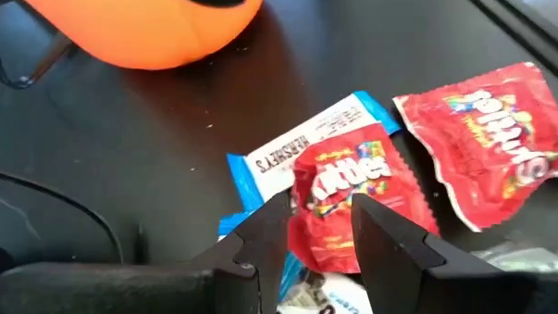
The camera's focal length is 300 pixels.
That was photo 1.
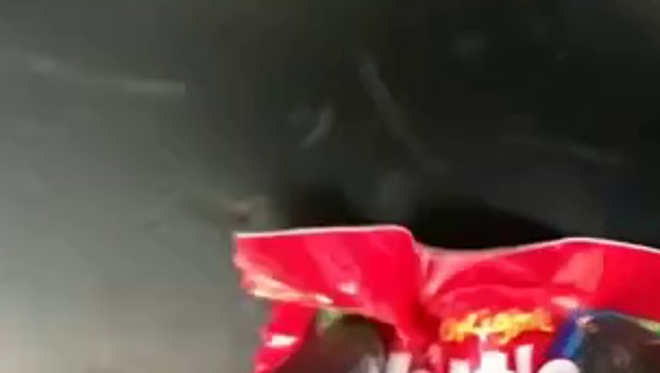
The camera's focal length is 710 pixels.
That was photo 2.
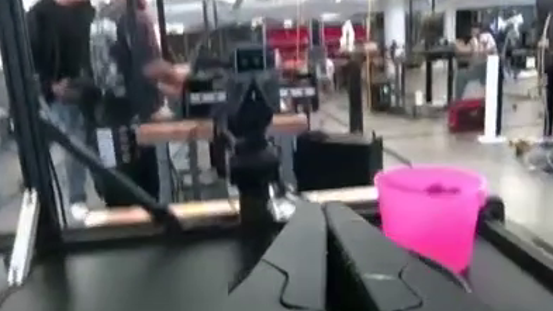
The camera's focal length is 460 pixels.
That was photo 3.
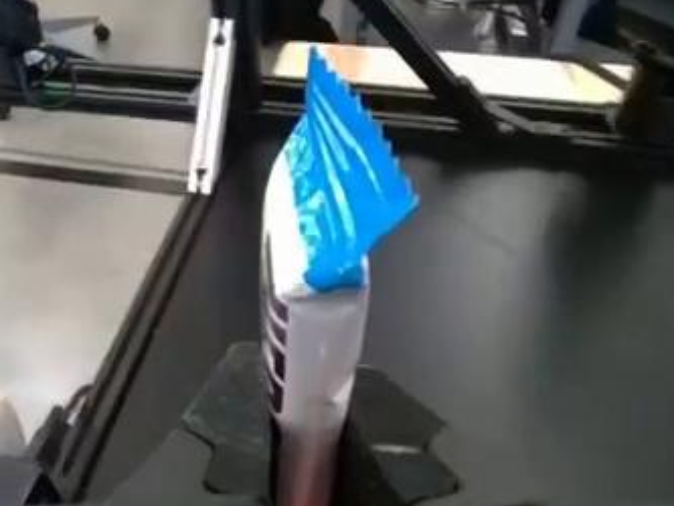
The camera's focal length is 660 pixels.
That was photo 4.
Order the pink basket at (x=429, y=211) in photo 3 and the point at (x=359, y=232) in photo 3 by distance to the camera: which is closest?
The point at (x=359, y=232) in photo 3.
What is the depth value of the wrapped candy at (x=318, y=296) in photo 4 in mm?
~71 mm.
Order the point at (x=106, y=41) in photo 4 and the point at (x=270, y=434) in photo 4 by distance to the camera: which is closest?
The point at (x=270, y=434) in photo 4.
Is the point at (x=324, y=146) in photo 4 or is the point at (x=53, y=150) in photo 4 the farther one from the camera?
The point at (x=53, y=150) in photo 4.
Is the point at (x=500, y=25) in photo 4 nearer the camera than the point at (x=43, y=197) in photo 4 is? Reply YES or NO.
NO.
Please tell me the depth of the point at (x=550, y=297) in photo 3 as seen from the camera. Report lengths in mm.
~547 mm.
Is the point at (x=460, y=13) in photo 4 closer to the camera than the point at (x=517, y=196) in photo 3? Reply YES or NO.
YES.
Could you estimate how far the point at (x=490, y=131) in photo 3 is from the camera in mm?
~4603 mm.
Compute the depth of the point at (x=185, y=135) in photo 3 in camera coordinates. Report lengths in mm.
~2038 mm.
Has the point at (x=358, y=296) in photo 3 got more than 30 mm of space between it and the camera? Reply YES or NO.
YES.
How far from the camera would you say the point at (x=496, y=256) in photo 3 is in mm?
~657 mm.
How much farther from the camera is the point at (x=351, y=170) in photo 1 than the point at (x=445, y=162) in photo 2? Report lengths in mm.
43 mm.
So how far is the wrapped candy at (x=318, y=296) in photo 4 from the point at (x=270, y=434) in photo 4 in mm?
~17 mm.
